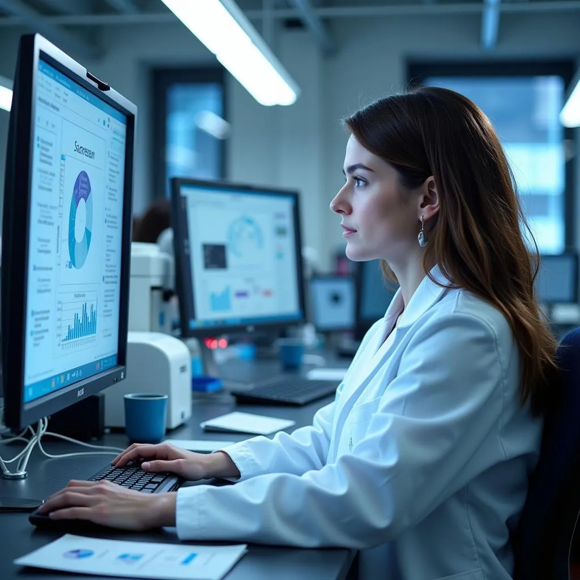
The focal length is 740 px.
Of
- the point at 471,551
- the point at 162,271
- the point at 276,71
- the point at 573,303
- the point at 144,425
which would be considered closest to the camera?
the point at 471,551

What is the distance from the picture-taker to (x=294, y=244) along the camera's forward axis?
7.62 ft

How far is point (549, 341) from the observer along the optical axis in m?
1.12

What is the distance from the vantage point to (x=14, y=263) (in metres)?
0.82

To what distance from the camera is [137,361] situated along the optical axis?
1.49m

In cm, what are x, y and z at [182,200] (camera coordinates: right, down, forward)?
(-27, -23, 188)

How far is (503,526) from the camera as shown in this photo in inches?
41.0

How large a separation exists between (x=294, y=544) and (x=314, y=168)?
5.00 metres

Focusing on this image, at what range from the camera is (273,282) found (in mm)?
2232

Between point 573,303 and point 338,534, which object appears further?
point 573,303

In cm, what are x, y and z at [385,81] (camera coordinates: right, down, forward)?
(73, -160, 568)

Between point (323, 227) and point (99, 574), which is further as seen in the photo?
point (323, 227)

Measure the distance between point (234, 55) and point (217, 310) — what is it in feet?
4.95

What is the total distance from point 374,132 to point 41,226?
0.54 metres

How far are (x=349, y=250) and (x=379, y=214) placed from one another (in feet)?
0.31

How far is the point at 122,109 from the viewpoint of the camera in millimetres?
1222

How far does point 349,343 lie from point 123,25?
12.8 feet

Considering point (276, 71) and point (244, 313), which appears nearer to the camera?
point (244, 313)

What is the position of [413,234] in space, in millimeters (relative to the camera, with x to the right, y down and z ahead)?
(196, -88, 1182)

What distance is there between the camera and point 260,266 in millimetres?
2170

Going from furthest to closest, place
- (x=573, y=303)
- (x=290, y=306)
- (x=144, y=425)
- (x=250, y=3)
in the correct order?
(x=250, y=3)
(x=573, y=303)
(x=290, y=306)
(x=144, y=425)

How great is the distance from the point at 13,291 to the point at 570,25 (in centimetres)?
565

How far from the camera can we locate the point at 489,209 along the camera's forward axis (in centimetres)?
108
